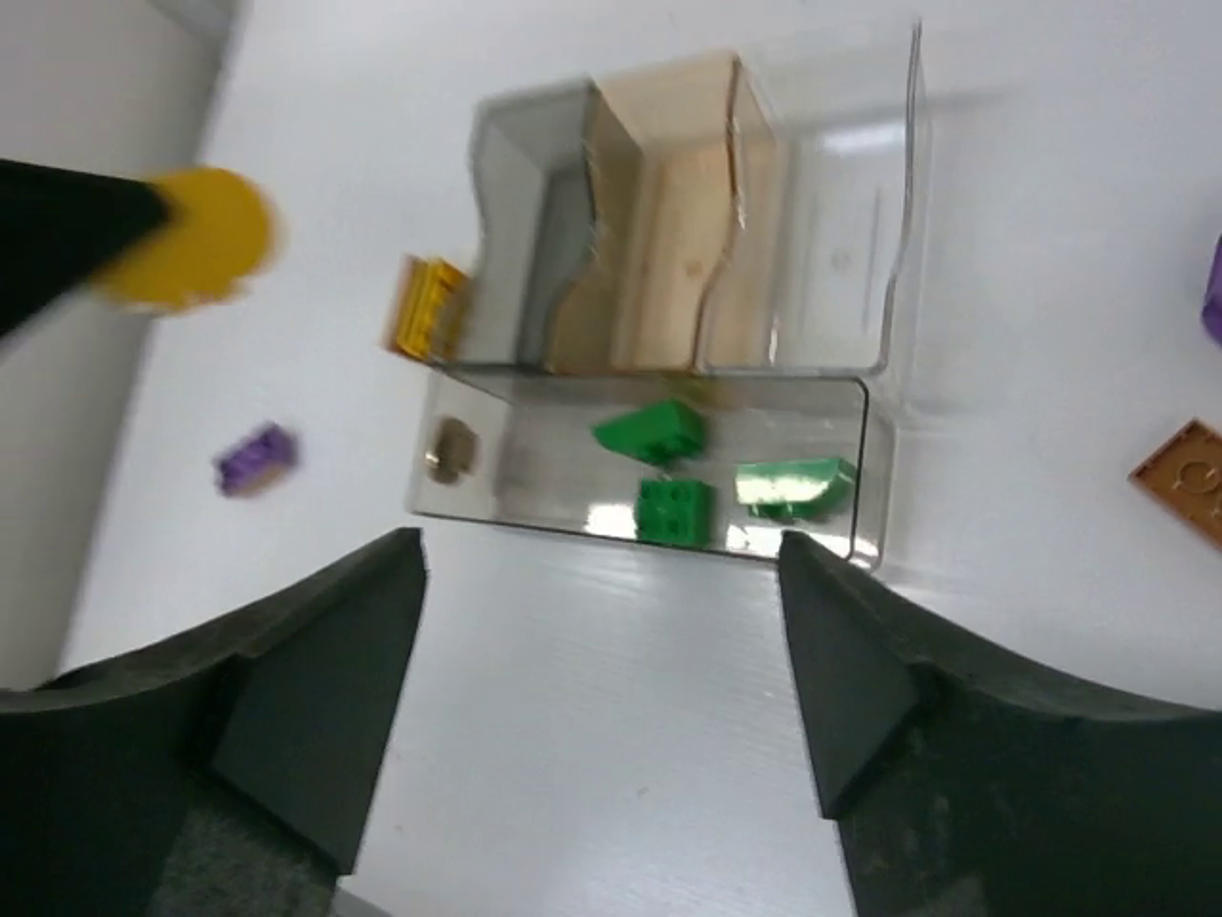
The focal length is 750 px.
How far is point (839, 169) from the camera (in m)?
0.39
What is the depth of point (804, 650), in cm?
12.7
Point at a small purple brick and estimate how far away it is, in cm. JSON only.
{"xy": [264, 457], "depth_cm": 52.8}
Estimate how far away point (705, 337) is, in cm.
32.8
